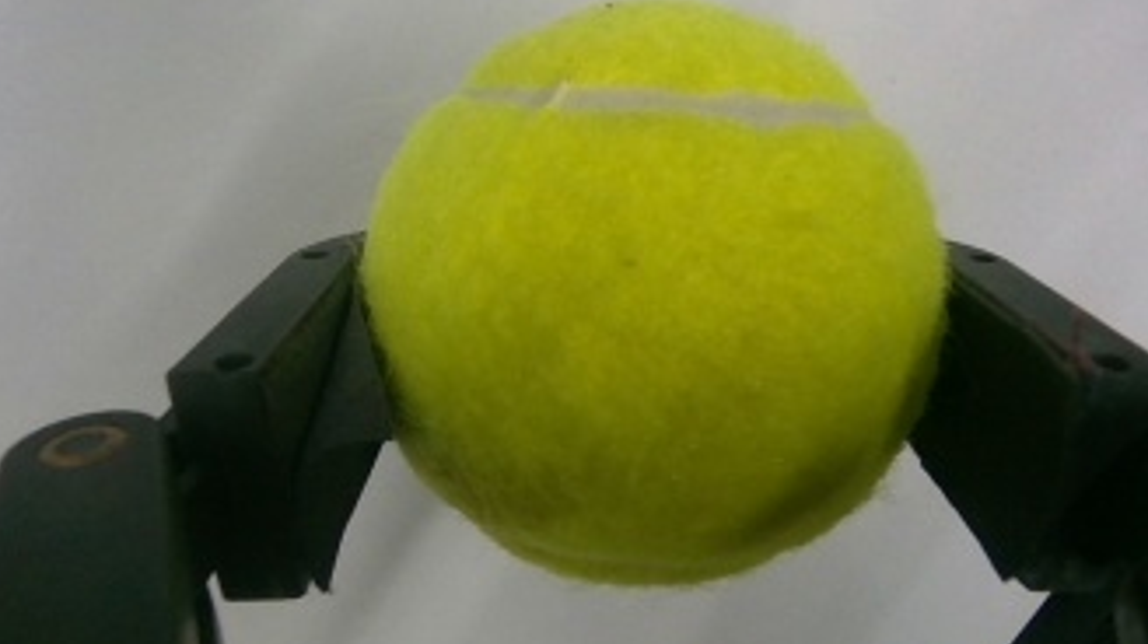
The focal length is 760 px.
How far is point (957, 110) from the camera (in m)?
0.16
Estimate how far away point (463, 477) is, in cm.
8.2
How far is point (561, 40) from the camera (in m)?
0.08
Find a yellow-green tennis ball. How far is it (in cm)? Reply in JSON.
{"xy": [656, 267], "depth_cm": 7.1}
